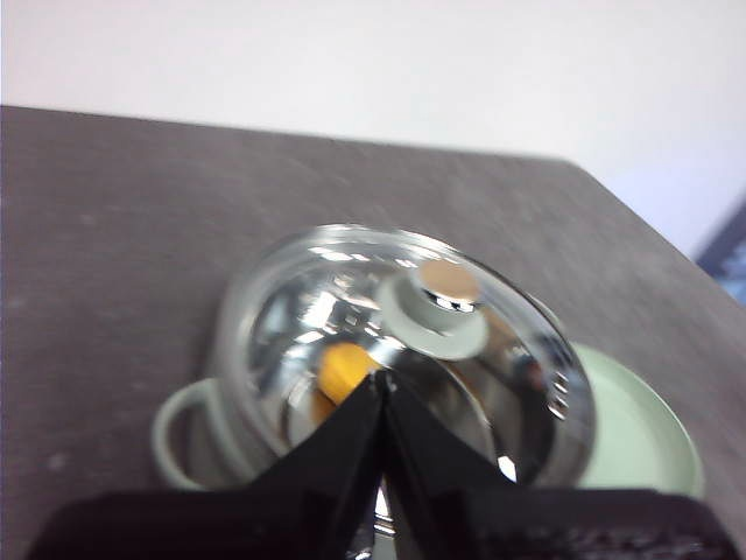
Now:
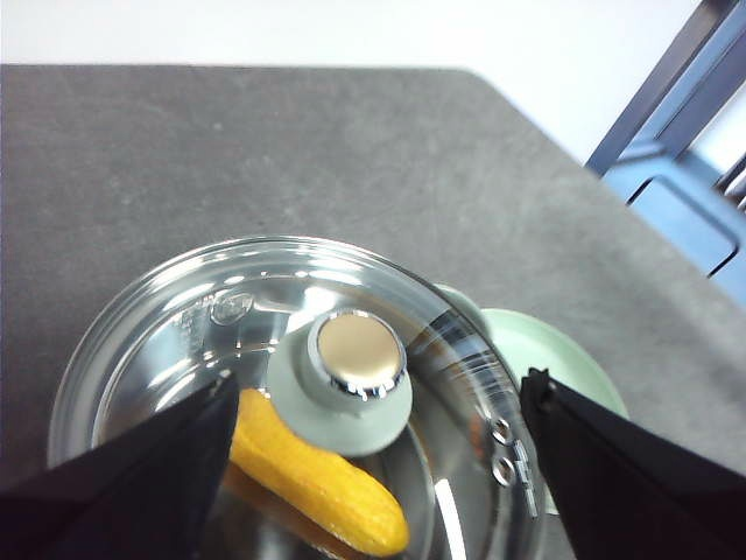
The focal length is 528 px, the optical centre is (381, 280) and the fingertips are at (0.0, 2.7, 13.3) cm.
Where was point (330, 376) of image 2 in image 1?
[426, 291]
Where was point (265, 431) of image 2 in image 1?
[354, 363]
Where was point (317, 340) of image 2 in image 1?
[419, 272]
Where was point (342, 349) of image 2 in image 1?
[436, 279]
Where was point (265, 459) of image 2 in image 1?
[346, 381]
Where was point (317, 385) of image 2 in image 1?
[416, 299]
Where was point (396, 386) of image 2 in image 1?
[472, 313]
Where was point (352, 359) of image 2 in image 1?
[443, 287]
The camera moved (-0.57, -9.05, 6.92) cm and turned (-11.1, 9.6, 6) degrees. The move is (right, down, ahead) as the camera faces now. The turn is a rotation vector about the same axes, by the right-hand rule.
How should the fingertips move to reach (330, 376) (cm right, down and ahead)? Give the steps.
Match in image 1: (426, 291)
Lens distortion: small
Without the rotation = (426, 291) rotated by (11.1, -9.6, -6) degrees = (333, 188)
Shift in y = 188 − 376 = -188 px
Pixels from centre = 188 − 280 = -92 px
Depth = (focal length × move down − pixels from centre × move ahead) / shift = (528 × (-9.05) − (-92) × 6.92) / (-188) = (-4778.4 − (-636.64)) / (-188) = -4141.76 / (-188) = 22.0 cm
Right of the camera = (x − centre x) × depth / focal length = (330 − 381) × 22.0 / 528 = -2.1 cm
Down from the camera = (y − centre y) × depth / focal length = (376 − 280) × 22.0 / 528 = 4.0 cm
Offset = (right, down, depth) − fingertips = (-2.1, 4.0, 22.0) − (0.0, 2.7, 13.3) = (-2.1, 1.3, 8.7) cm
Would the fingertips close on that exact spot? no
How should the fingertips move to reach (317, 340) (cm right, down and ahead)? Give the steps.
Match in image 1: (419, 272)
Lens distortion: small
Without the rotation = (419, 272) rotated by (11.1, -9.6, -6) degrees = (323, 169)
Shift in y = 169 − 340 = -171 px
Pixels from centre = 169 − 280 = -111 px
Depth = (focal length × move down − pixels from centre × move ahead) / shift = (528 × (-9.05) − (-111) × 6.92) / (-171) = (-4778.4 − (-768.12)) / (-171) = -4010.28 / (-171) = 23.5 cm
Right of the camera = (x − centre x) × depth / focal length = (317 − 381) × 23.5 / 528 = -2.8 cm
Down from the camera = (y − centre y) × depth / focal length = (340 − 280) × 23.5 / 528 = 2.7 cm
Offset = (right, down, depth) − fingertips = (-2.8, 2.7, 23.5) − (0.0, 2.7, 13.3) = (-2.8, 0.0, 10.2) cm
Would the fingertips close on that exact spot? no
